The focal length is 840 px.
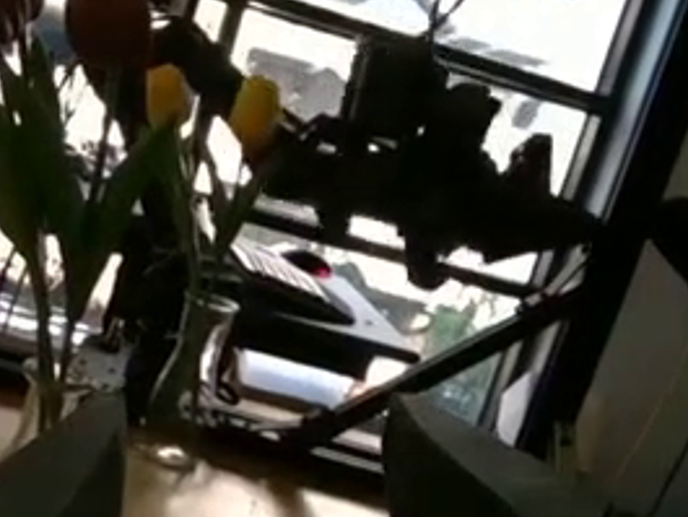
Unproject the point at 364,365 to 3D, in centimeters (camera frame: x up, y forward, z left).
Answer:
(-15.0, 120.3, -2.4)

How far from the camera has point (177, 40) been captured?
76.7cm

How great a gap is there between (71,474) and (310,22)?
359.6cm

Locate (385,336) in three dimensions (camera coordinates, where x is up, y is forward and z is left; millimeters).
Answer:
(-114, 1256, -55)

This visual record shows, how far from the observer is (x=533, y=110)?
382.2cm

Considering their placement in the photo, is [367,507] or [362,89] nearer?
[362,89]

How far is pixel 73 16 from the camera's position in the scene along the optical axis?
31.3cm

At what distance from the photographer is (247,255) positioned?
4.321 ft

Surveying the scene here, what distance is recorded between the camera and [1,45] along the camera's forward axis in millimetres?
300

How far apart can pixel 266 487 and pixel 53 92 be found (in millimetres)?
477

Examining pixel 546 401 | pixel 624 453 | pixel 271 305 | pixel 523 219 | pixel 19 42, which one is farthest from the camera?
pixel 624 453

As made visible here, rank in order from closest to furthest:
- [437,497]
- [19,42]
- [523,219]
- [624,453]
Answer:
[437,497] → [19,42] → [523,219] → [624,453]

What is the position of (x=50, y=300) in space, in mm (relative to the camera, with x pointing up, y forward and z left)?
(-18, 351, 128)

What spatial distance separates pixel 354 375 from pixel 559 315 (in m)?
0.441

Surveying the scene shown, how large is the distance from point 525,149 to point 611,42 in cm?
340.9

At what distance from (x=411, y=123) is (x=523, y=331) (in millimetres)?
257

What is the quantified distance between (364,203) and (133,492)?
0.584 m

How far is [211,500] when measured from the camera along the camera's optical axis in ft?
2.142

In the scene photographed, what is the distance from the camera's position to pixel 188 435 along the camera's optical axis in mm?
747

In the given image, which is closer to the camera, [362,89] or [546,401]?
[362,89]

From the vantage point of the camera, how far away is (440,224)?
23.79 inches

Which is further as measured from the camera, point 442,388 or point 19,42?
point 442,388

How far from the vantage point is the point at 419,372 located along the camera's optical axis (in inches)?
31.31
